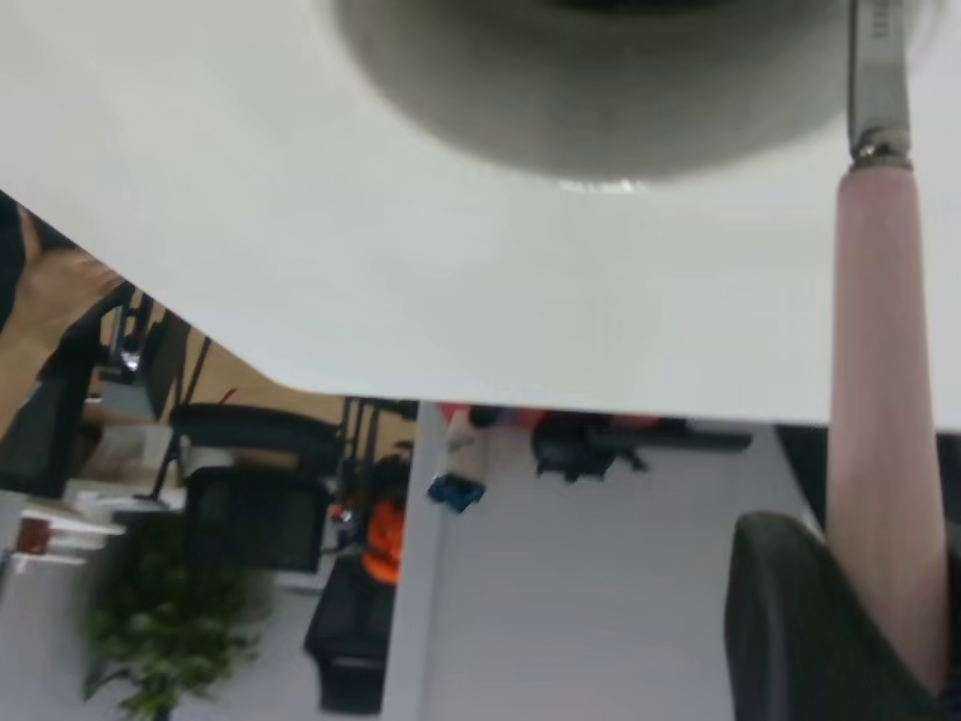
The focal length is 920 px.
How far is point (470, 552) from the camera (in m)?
1.42
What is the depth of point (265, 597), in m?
4.74
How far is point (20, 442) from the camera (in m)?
1.43
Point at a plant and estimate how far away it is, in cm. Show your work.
Pixel: (165, 622)
Edges: (104, 594), (243, 659)
Size in pixels = √((243 − 104)² + (659 − 594)²) = 153 px
Physical size ≈ 81.9 cm
Depth = focal length × physical size ÷ size in pixels = 920 × 81.9 ÷ 153 = 492.5 cm
